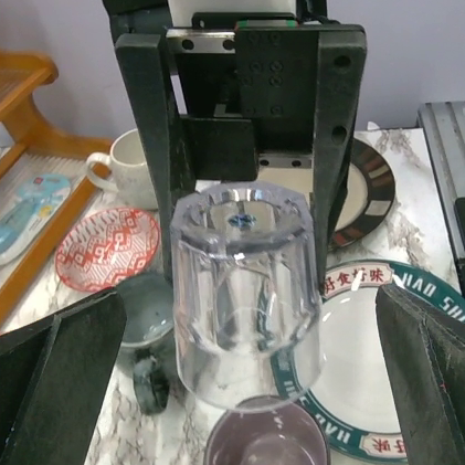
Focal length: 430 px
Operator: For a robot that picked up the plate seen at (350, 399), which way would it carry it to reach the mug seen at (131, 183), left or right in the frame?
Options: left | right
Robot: left
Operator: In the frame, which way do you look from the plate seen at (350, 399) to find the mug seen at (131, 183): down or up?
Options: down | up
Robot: up
